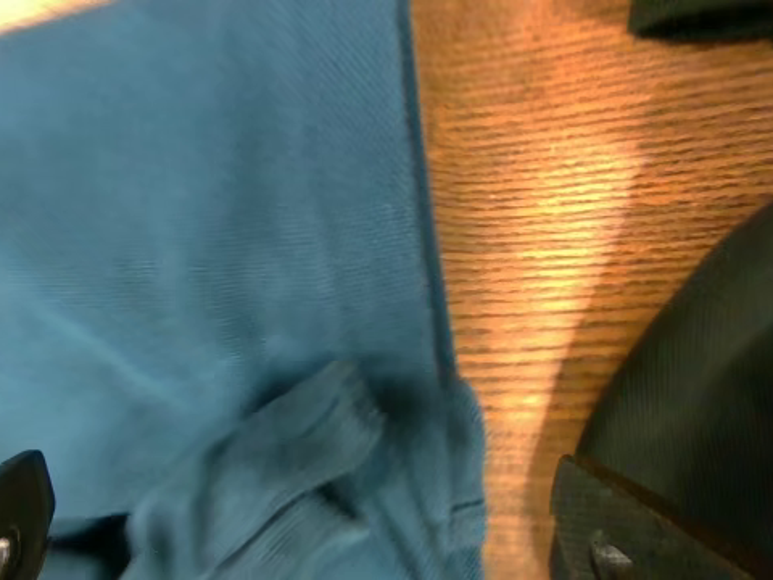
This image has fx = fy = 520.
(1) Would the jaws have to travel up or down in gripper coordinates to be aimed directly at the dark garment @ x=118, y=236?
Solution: Move up.
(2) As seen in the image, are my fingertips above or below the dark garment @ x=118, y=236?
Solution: In the image, the fingertips are below the dark garment @ x=118, y=236.
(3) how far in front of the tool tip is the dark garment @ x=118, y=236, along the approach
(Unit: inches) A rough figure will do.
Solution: The dark garment @ x=118, y=236 is 3 inches ahead.
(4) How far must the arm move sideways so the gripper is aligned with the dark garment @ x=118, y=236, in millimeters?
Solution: Just about 55 millimeters to the left.
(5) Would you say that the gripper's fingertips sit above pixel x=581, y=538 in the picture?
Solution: Yes.
